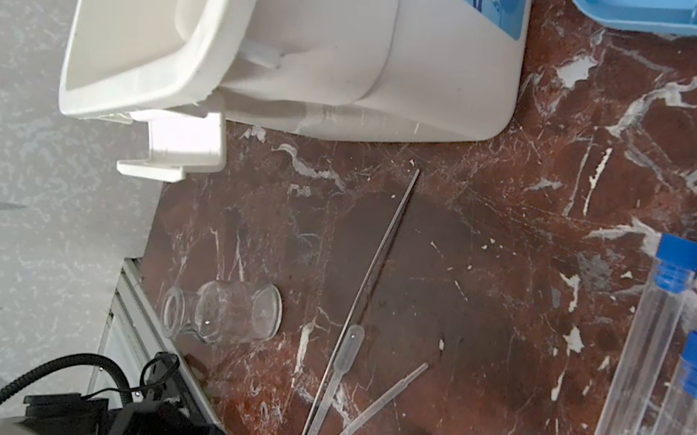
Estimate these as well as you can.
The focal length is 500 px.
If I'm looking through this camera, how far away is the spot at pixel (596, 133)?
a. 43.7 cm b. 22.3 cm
b. 22.3 cm

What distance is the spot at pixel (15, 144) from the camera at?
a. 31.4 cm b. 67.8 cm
b. 67.8 cm

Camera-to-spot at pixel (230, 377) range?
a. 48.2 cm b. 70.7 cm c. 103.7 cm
a. 48.2 cm

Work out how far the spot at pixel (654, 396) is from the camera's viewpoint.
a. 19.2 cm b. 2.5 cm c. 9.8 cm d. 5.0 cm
a. 19.2 cm

